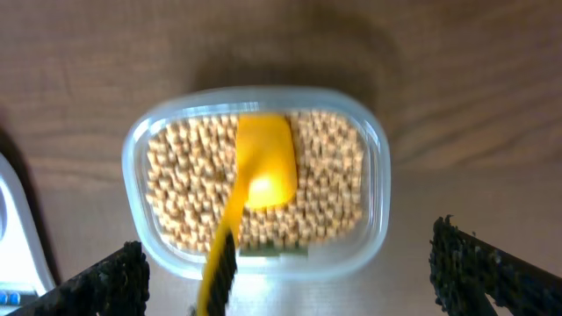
Imagine the robot picked up the scale at (26, 277) and placed it at the yellow scoop at (264, 189). Would it have moved the object closer to the camera or farther from the camera?
Closer
relative to the scale at (26, 277), is the yellow scoop at (264, 189) left or right in the picture?
Right
When the yellow scoop at (264, 189) is moved to the scale at (26, 277), is the motion up or down in the image?
Down
